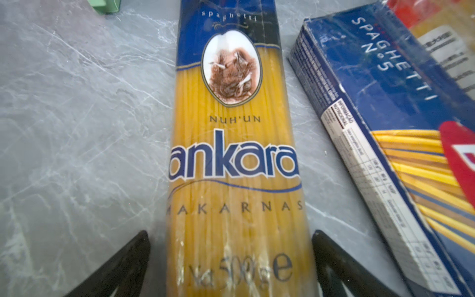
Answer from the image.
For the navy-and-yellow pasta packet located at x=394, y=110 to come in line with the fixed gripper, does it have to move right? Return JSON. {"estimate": false}
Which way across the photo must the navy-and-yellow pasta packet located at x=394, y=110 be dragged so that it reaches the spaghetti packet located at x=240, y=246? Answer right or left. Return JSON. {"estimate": "left"}
